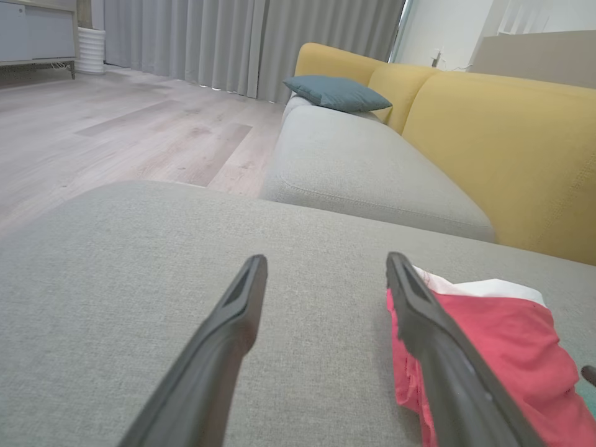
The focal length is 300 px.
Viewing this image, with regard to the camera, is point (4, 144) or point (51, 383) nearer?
point (51, 383)

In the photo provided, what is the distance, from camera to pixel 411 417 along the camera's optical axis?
0.196 metres

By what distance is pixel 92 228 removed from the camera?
334 mm

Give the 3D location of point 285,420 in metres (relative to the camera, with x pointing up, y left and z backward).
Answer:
(-0.124, 0.008, -0.185)

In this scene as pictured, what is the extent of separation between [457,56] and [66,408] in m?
2.234

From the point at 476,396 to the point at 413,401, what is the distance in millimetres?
169

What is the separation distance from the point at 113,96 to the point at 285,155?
6.895ft

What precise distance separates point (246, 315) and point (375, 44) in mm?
3868

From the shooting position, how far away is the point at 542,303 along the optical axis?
0.769 feet

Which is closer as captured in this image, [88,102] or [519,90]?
[519,90]

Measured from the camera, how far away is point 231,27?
3273 mm

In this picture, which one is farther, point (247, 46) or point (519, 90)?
point (247, 46)

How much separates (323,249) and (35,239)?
290 mm

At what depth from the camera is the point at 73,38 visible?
94.68 inches

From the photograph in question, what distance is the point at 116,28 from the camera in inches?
130.76

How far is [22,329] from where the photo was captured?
215mm

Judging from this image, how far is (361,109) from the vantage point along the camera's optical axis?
1.696 metres

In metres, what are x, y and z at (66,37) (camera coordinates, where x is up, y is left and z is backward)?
(1.360, 1.687, -2.324)

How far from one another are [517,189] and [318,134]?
57.0cm

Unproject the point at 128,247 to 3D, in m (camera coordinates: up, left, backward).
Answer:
(-0.024, 0.165, -0.307)

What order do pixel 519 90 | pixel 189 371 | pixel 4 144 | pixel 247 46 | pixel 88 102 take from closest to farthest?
pixel 189 371 → pixel 519 90 → pixel 4 144 → pixel 88 102 → pixel 247 46

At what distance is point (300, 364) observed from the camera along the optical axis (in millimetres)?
219

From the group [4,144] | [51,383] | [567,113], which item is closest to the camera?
[51,383]
